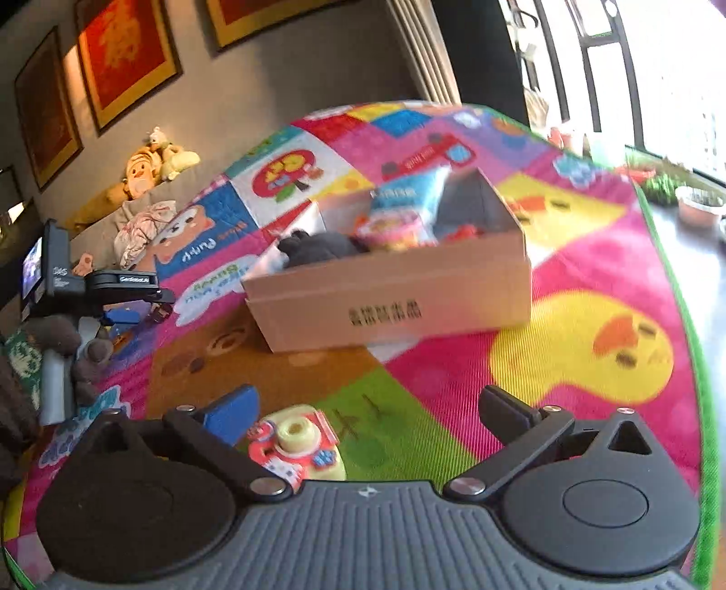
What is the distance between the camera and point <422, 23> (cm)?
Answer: 80 cm
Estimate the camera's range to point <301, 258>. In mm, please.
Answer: 252 mm
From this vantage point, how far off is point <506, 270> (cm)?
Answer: 20 cm
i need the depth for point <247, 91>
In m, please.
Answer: 1.28 m
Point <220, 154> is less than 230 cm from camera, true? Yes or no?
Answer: yes
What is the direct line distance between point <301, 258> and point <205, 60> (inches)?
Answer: 65 in
